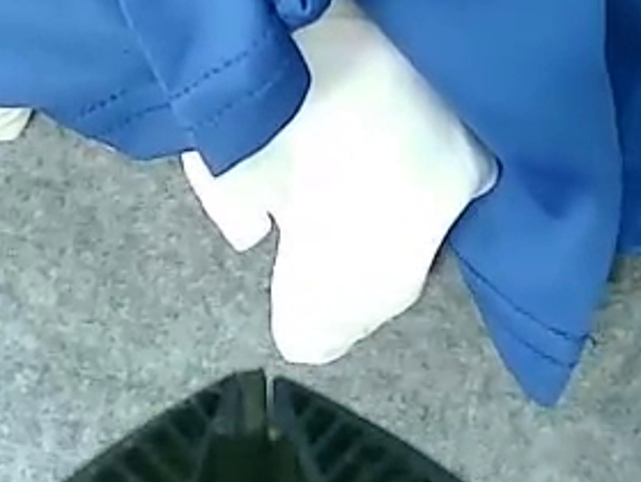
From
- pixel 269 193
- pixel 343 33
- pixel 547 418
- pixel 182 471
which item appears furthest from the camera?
pixel 547 418

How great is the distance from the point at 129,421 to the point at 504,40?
149 millimetres

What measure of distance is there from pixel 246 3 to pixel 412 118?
55mm

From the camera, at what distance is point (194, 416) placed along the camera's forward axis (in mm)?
123

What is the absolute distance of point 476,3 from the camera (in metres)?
0.19

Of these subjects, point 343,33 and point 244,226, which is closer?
point 343,33

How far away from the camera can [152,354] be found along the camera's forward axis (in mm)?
276

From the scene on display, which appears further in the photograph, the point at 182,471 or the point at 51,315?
the point at 51,315

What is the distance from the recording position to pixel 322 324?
0.24m

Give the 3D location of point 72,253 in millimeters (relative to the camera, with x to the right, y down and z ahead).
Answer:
(-66, 3, 276)

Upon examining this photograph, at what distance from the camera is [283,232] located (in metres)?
0.23

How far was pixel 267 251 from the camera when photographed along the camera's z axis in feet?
0.87

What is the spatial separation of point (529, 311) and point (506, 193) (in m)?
0.03

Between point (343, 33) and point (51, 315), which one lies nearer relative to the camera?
point (343, 33)

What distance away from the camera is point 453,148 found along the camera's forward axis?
0.695 feet

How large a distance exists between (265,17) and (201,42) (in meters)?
0.01

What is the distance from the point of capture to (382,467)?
0.11m

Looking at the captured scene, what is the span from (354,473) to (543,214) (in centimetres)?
11.4

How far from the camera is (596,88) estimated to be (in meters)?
0.19

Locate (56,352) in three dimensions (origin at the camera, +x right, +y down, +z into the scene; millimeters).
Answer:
(-72, 30, 282)

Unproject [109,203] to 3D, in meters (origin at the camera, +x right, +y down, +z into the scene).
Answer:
(-0.056, -0.010, 0.272)

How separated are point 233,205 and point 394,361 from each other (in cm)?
5.8

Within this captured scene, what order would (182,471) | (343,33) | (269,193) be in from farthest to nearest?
(269,193), (343,33), (182,471)
